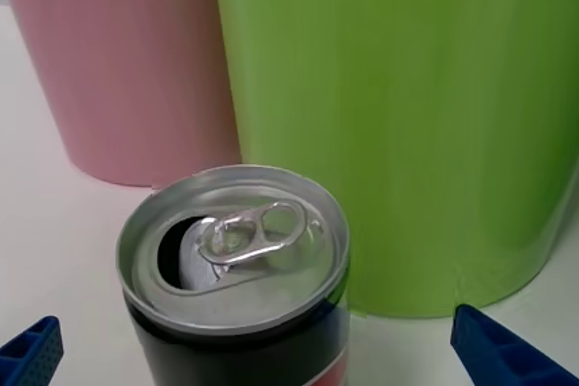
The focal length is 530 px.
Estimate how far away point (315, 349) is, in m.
0.108
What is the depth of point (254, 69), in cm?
18.7
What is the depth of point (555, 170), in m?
0.186
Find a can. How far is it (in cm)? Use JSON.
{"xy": [239, 361], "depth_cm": 10.2}
